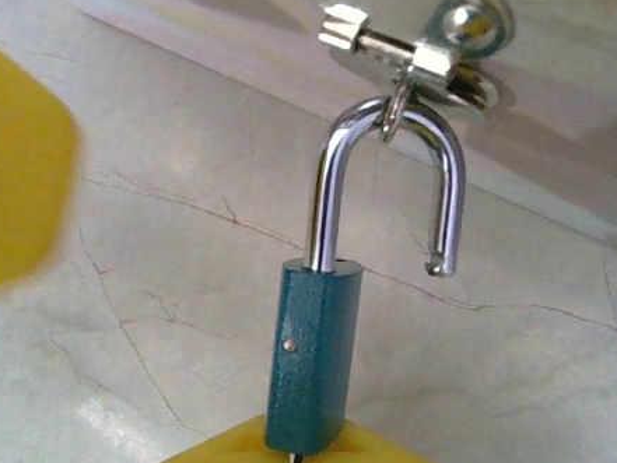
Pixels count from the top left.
### Does the camera see the spot at pixel (328, 453) from a shorter distance than the spot at pixel (519, 360)?
Yes

### Which of these is closer to the viewer: the spot at pixel (410, 186) or the teal padlock @ (315, 351)?
The teal padlock @ (315, 351)

### How far away from the viewer does the spot at pixel (577, 325) sit?
11.4 centimeters

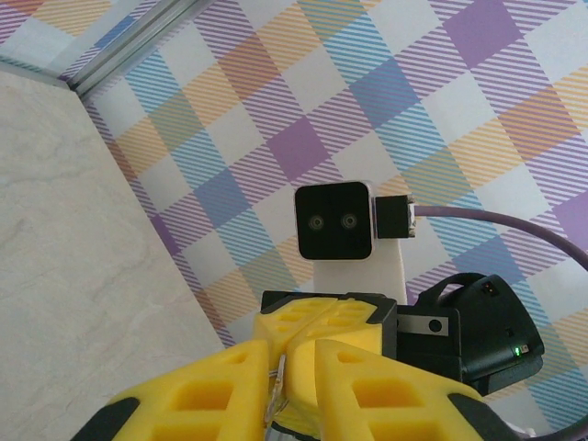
### Does the camera see the spot at pixel (253, 232) from a shorter distance than the key @ (276, 386)?
No

### Which of these is closer to the viewer: the spot at pixel (328, 330) or the spot at pixel (410, 248)?
The spot at pixel (328, 330)

### How far away from the viewer does the spot at pixel (210, 94) sit?
67.9 centimeters

